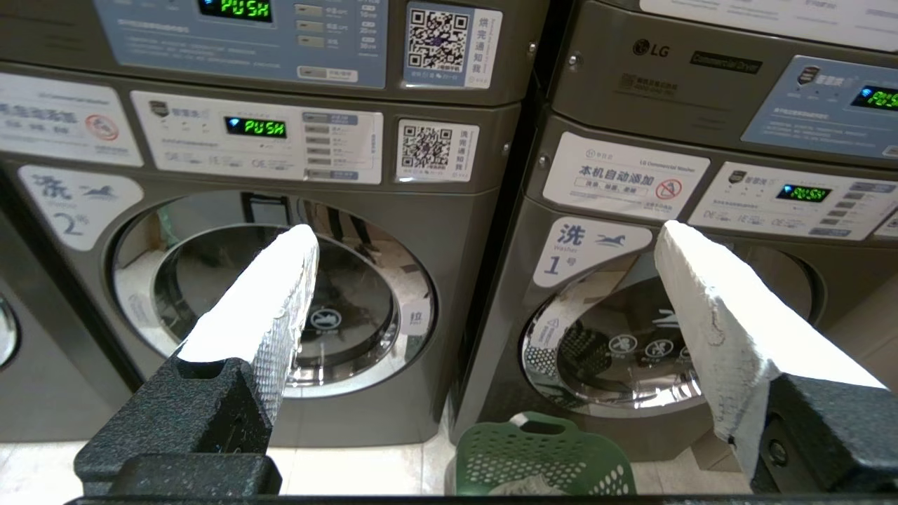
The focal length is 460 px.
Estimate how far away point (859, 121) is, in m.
0.547
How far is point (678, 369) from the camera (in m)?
0.977
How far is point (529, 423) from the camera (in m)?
1.005
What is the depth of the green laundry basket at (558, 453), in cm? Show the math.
True size ≈ 37.3 cm
Endpoints: (457, 453), (623, 453)
Apparent size = 623 − 457 = 166 px
Depth = focal length × true size ÷ apparent size = 460 × 37.3 ÷ 166 = 103.4 cm
